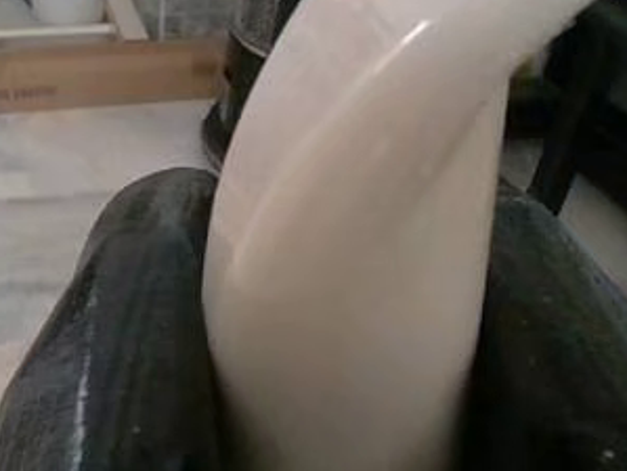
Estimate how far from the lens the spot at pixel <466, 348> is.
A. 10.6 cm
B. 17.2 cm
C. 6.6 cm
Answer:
C
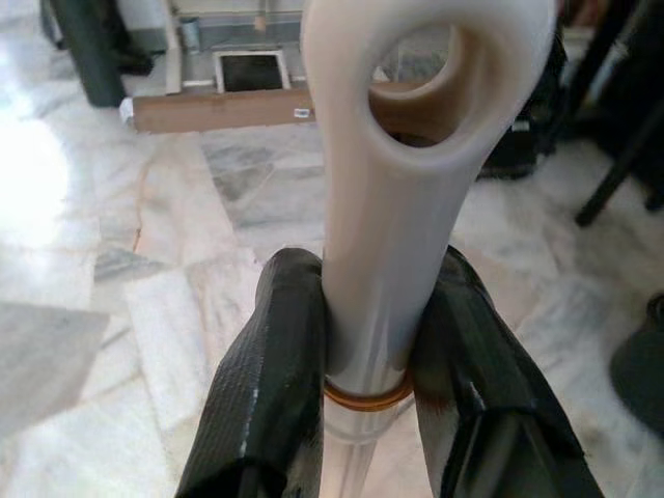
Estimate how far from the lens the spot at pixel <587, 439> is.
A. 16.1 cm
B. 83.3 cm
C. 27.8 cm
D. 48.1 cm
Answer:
B
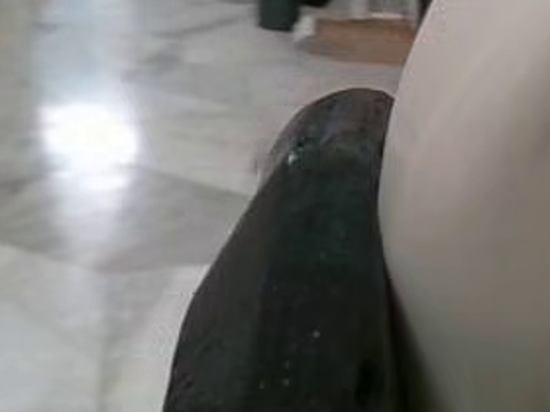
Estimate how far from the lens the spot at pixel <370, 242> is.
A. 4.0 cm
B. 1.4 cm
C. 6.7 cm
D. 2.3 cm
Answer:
C
